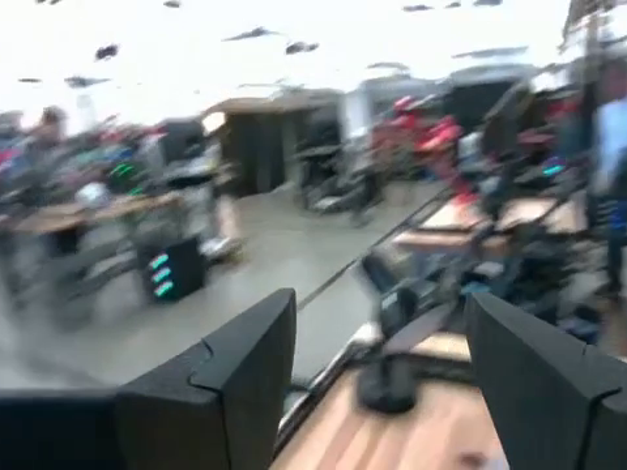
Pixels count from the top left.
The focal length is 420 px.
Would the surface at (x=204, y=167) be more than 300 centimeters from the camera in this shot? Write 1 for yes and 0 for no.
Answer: 1
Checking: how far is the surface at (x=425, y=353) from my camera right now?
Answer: approximately 88.6 centimeters
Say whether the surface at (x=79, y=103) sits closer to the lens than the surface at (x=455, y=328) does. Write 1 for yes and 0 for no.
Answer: 0
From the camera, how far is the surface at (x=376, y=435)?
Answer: approximately 69.1 centimeters
